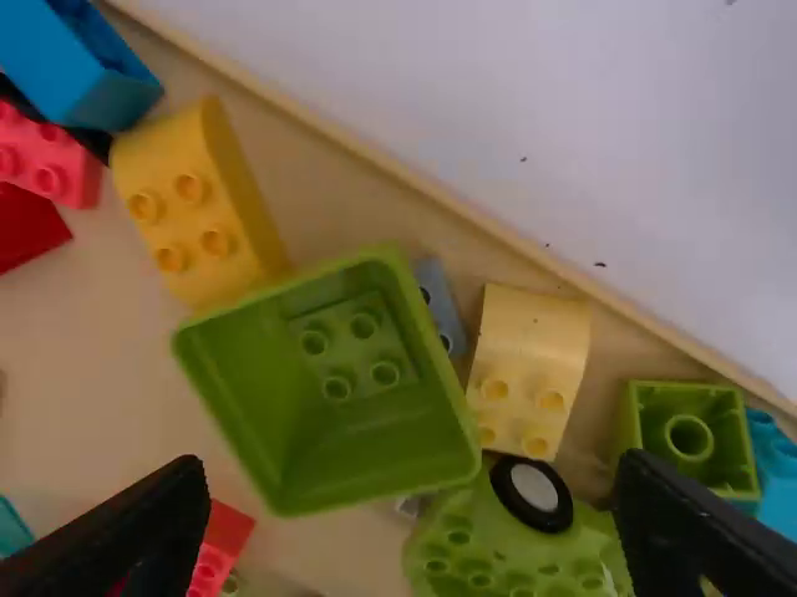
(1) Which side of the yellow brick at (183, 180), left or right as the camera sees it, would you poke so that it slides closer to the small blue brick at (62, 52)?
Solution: Right.
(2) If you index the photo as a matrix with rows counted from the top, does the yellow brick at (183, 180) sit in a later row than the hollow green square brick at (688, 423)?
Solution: No.
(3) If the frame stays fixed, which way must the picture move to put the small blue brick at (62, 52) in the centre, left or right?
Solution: Right.
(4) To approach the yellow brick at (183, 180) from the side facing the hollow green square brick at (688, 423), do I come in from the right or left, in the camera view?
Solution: Right.
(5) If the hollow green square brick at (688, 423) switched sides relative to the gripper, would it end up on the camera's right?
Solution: No.
